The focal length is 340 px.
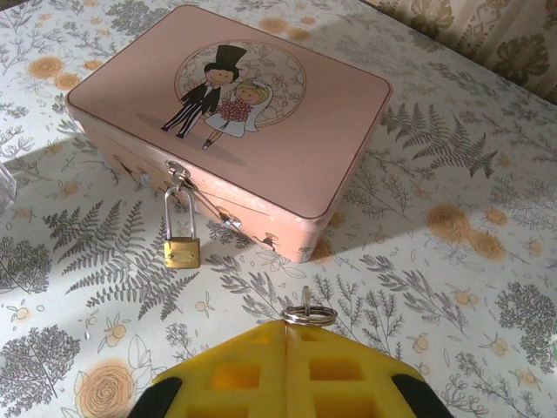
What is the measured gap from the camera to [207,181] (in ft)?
0.856

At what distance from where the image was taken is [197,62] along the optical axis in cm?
31.5

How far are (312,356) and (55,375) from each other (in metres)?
0.274

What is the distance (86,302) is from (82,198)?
0.350 feet

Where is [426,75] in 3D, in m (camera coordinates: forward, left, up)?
(0.464, -0.201, 0.183)

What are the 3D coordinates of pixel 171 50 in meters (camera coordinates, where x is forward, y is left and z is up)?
(0.321, 0.104, 0.151)

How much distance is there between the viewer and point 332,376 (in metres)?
0.072

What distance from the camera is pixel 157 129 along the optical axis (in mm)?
272

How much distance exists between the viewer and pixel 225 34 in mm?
338

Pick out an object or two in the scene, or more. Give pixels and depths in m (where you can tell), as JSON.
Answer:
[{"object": "pink box", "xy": [287, 131], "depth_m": 0.280}, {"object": "small brass padlock", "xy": [184, 252], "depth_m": 0.291}, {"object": "key", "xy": [305, 304]}]

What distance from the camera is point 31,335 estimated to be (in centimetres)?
26.8

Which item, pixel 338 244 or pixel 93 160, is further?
pixel 93 160

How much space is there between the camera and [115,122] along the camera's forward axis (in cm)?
27.2

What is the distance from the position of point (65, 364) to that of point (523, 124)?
21.81 inches

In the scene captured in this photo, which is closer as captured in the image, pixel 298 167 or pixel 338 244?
pixel 298 167

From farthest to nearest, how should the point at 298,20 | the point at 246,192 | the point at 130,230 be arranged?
the point at 298,20
the point at 130,230
the point at 246,192

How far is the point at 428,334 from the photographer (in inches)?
11.43

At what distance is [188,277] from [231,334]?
2.48 inches
